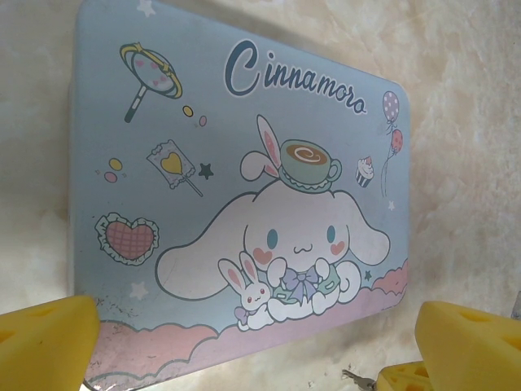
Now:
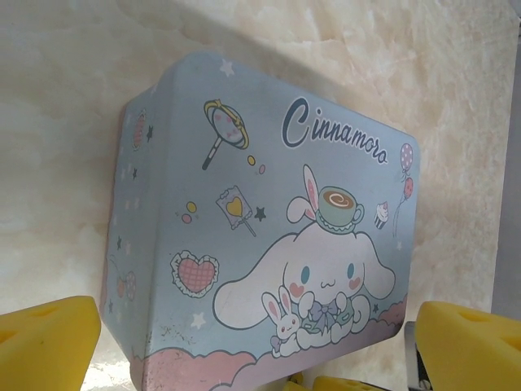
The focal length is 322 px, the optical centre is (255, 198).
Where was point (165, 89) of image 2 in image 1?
[74, 36]
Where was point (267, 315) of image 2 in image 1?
[227, 284]
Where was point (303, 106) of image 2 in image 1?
[249, 49]
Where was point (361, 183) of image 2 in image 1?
[335, 135]
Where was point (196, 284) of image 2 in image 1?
[131, 250]
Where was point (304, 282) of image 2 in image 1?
[271, 247]
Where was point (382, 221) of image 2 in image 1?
[366, 179]
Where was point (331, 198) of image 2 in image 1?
[297, 152]
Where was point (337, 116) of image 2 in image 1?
[295, 61]
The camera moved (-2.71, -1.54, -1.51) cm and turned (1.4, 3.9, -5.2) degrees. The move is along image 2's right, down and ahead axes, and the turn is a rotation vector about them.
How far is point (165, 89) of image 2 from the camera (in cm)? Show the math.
Match in image 1: (74, 36)
Lens distortion: small
Without the rotation = (74, 36) rotated by (-1.4, -3.9, 5.2) degrees = (62, 22)
Parallax in x = 62 - 165 = -103 px
Pixels from centre = 62 - 255 = -193 px
Depth = (focal length × move right - pixels from centre × move ahead) / parallax = (322 × (-2.71) - (-193) × (-1.51)) / (-103) = (-872.62 - 291.43) / (-103) = -1164.05 / (-103) = 11.3 cm
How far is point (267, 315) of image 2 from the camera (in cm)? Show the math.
Match in image 1: (227, 284)
Lens distortion: small
Without the rotation = (227, 284) rotated by (-1.4, -3.9, 5.2) degrees = (196, 289)
Parallax in x = 196 - 267 = -71 px
Pixels from centre = 196 - 255 = -59 px
Depth = (focal length × move right - pixels from centre × move ahead) / parallax = (322 × (-2.71) - (-59) × (-1.51)) / (-71) = (-872.62 - 89.09) / (-71) = -961.71 / (-71) = 13.5 cm
